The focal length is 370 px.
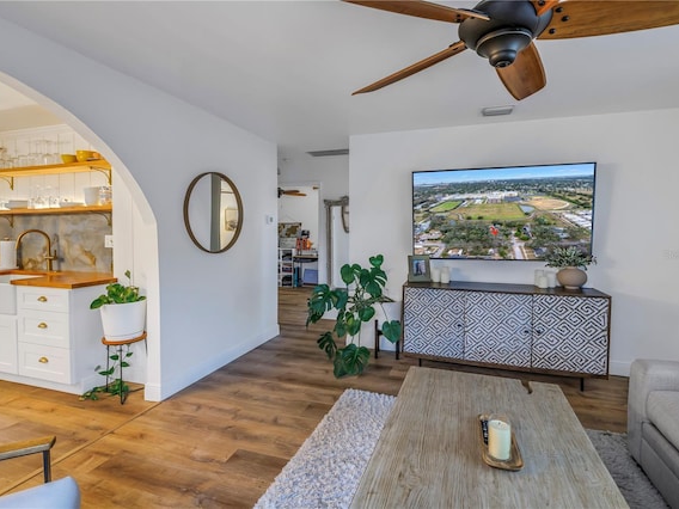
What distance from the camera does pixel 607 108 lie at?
10.9 ft

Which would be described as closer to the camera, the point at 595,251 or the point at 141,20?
the point at 141,20

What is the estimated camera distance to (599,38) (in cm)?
208

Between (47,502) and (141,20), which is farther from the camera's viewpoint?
(141,20)

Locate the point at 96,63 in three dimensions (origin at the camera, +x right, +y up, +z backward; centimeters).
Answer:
(-156, 122, -231)

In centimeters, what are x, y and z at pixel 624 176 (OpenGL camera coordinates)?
(259, 71, -350)

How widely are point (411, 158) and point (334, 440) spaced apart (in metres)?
2.88

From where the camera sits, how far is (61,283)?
2851 millimetres

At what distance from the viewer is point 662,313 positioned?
347 cm

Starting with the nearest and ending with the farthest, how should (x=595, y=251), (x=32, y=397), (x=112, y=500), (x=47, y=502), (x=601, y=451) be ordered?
(x=47, y=502), (x=112, y=500), (x=601, y=451), (x=32, y=397), (x=595, y=251)

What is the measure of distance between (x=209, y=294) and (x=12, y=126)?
265cm

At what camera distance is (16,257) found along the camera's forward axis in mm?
3776

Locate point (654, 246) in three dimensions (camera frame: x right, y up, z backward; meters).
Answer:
(2.83, 0.07, -3.48)

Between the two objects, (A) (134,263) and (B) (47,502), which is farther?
(A) (134,263)

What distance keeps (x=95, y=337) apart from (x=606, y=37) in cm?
411

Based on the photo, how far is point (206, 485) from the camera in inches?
76.1

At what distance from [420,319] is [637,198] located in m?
2.24

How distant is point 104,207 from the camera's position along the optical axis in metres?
3.26

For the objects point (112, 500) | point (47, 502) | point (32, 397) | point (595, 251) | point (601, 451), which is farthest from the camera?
point (595, 251)

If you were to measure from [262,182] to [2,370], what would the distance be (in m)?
3.01

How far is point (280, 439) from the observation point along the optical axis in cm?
237

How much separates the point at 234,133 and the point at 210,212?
0.92 metres

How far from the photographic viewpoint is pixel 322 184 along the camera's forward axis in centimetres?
562
